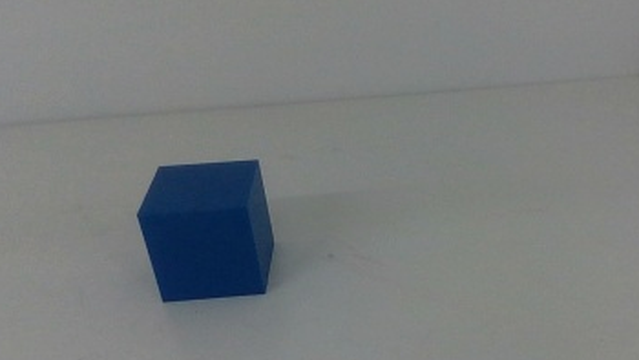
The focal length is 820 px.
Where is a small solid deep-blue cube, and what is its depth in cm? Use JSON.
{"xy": [203, 216], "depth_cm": 38.7}
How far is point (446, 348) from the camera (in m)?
0.371
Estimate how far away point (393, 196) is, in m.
0.496
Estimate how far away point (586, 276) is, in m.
0.412
